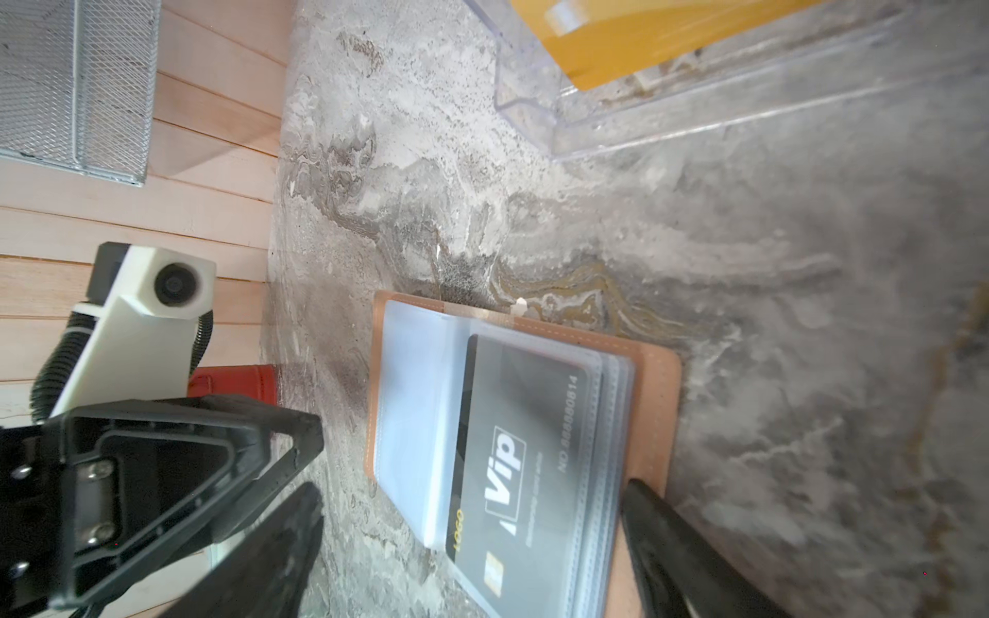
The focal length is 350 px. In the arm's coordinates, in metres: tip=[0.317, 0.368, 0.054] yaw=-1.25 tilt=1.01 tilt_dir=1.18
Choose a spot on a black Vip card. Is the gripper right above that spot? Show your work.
Black Vip card: pixel (514, 470)
Going straight down, the gripper lands at: (531, 477)
Offset right in the image ~ -0.007 m
Offset up in the image ~ 0.000 m
Image right, in the arm's axes = (cos(yaw), sin(yaw)) = (cos(-1.25), sin(-1.25)) = (0.315, -0.949)
Image up, in the arm's axes = (-sin(yaw), cos(yaw)) = (0.949, 0.315)
Move = offset right * image right + offset up * image up = -0.007 * (0.315, -0.949) + 0.000 * (0.949, 0.315) = (-0.002, 0.007) m
New position = tip + move = (0.317, 0.368) + (-0.002, 0.007) = (0.315, 0.375) m
Length of the move = sqrt((-0.002)**2 + 0.007**2) = 0.007 m
Lined up (within 0.02 m)? 0.007 < 0.02, so yes
